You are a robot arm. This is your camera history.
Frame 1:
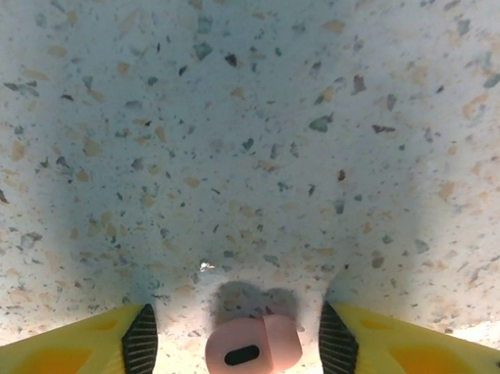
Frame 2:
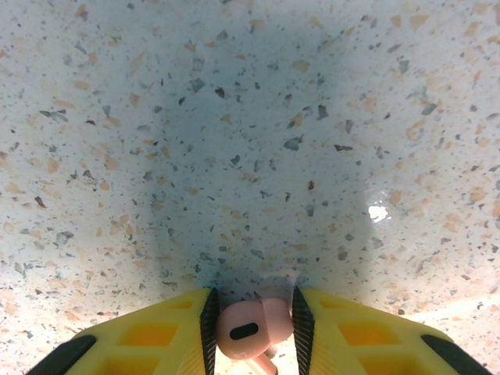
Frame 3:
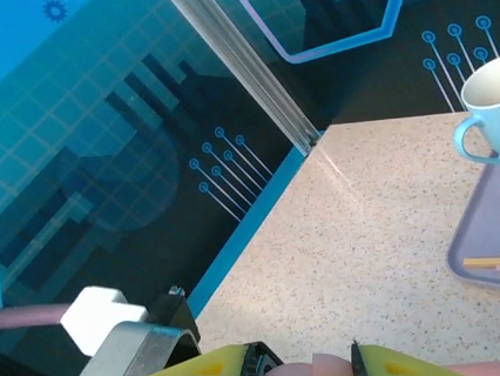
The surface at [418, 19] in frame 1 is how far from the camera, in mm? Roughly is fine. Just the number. 68
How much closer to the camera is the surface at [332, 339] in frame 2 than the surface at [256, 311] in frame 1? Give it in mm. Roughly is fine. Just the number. 33
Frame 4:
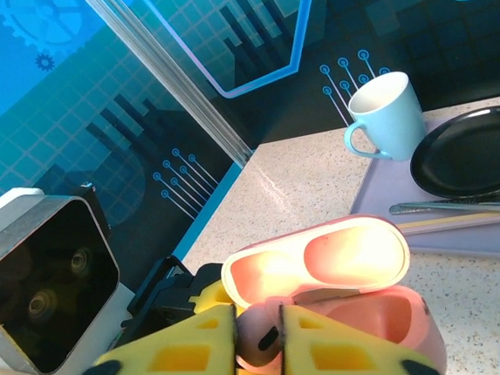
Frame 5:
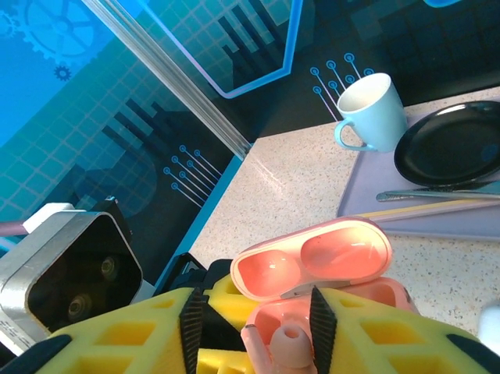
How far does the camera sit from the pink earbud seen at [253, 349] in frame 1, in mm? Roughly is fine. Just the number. 88
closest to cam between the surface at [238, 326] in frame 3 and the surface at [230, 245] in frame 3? surface at [238, 326] in frame 3
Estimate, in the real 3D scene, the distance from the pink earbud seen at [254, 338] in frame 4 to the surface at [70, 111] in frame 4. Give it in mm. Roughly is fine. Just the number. 698
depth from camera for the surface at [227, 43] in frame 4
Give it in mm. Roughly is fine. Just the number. 651
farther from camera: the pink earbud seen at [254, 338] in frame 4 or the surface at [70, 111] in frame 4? surface at [70, 111] in frame 4
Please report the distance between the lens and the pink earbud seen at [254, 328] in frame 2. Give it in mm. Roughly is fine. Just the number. 85
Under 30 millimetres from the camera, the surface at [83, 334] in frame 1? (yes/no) No.
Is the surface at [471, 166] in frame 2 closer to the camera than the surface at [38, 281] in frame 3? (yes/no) Yes.
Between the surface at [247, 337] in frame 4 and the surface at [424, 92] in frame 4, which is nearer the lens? surface at [247, 337] in frame 4
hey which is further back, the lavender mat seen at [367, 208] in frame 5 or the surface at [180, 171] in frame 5 surface at [180, 171] in frame 5
